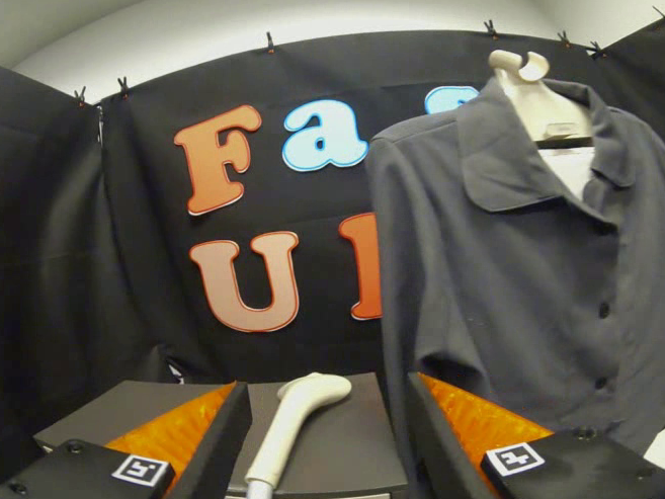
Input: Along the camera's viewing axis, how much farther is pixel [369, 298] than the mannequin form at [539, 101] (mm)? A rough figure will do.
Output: 635 millimetres.
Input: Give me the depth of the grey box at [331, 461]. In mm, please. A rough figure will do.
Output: 311 millimetres.
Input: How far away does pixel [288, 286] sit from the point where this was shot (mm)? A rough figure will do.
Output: 949 millimetres.
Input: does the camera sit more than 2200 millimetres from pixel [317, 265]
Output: No.
